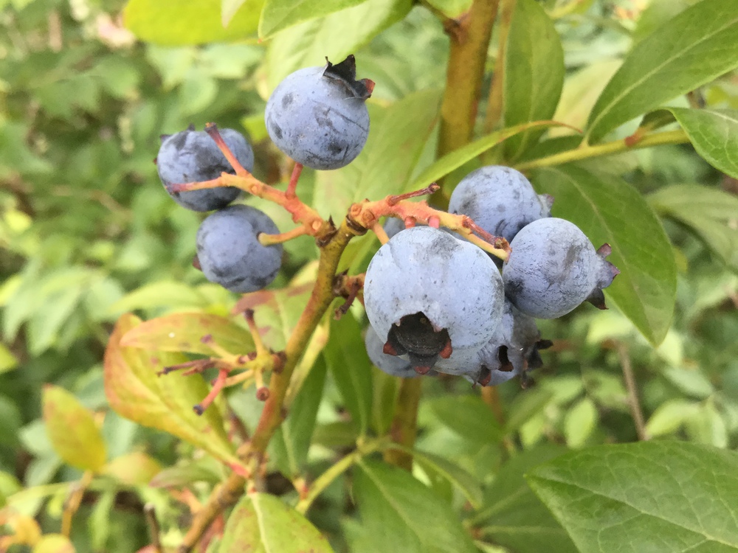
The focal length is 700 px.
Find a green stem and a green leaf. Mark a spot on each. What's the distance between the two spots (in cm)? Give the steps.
Green stem: pixel (605, 150), depth ≈ 10.3 cm
Green leaf: pixel (626, 240), depth ≈ 9.6 cm
Offset in the image plane ≈ 1.4 cm
Depth offset = 10.3 - 9.6 = 0.7 cm
Straight-line distance = √(offset in the image plane² + depth offset²) = √(1.4² + 0.7²) = 1.6 cm
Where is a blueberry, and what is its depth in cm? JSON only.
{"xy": [432, 296], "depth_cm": 6.6}
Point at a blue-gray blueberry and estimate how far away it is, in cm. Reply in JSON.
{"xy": [320, 114], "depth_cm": 7.5}
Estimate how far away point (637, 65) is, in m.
0.096
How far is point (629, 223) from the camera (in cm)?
9.7
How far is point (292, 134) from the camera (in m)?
0.077
